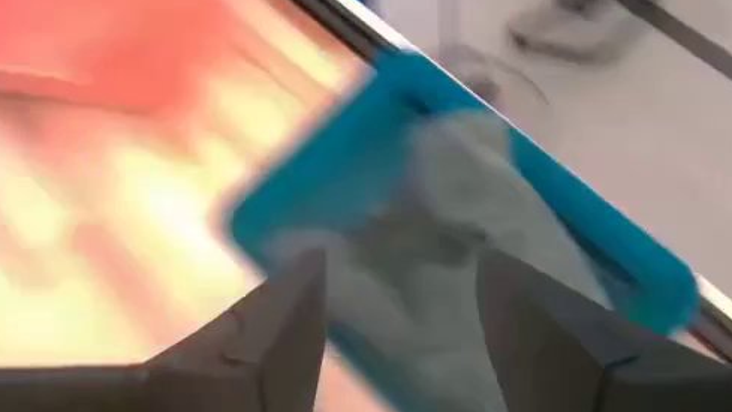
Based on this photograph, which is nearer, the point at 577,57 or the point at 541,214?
the point at 541,214

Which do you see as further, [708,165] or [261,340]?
[708,165]

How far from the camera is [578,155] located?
4.179 feet

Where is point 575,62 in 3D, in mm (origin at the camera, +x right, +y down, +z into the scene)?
(588, -403, 1346)

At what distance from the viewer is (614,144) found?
1.282 metres

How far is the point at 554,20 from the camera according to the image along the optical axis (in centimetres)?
137.5

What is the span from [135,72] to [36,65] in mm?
145

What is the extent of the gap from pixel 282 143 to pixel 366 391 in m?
0.200

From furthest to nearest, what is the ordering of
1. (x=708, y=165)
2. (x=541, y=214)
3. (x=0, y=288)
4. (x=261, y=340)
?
(x=708, y=165)
(x=0, y=288)
(x=541, y=214)
(x=261, y=340)

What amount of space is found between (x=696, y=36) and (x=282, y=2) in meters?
1.417

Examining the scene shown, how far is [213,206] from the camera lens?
15.01 inches

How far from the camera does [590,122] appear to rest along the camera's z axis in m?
1.298

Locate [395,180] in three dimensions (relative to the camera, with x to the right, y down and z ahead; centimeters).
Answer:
(2.2, -1.9, 36.7)

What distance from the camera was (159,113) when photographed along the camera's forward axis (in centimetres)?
40.3

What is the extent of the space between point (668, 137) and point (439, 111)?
1195 mm

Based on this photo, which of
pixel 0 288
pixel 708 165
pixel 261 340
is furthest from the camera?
pixel 708 165

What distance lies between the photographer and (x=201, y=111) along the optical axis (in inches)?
15.85

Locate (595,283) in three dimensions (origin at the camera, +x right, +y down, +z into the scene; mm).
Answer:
(154, 52, 330)

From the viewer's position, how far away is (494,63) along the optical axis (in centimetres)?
134.1

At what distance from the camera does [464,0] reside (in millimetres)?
1393

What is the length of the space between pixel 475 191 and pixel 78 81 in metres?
0.288

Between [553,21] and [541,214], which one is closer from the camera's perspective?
[541,214]

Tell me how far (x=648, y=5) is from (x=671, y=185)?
1.807ft
